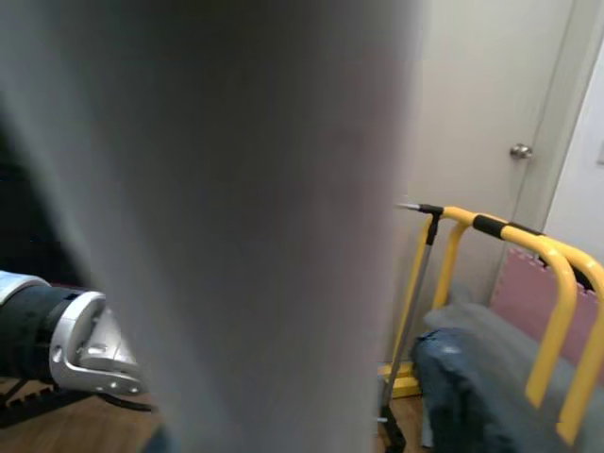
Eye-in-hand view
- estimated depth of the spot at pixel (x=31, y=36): 78 millimetres
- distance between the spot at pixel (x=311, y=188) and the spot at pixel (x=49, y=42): 63 millimetres
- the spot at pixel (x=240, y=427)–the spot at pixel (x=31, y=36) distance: 87 millimetres
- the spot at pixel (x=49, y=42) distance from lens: 77 millimetres
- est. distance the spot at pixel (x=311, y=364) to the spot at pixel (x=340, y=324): 8 millimetres
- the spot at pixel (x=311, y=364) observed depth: 66 millimetres
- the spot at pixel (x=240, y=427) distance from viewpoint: 69 millimetres
